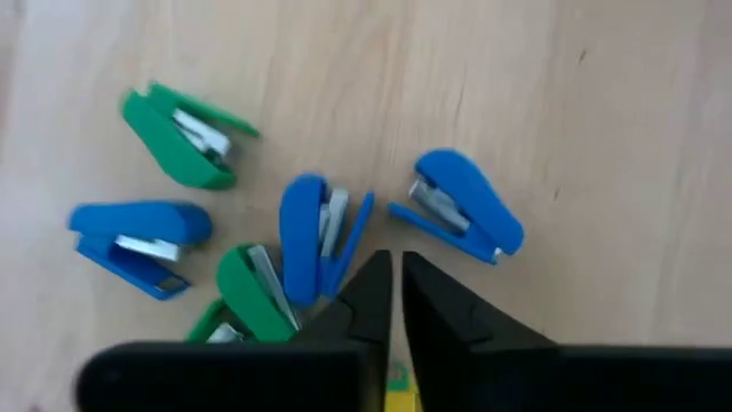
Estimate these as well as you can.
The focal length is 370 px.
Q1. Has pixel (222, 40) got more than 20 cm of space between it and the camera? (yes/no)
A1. no

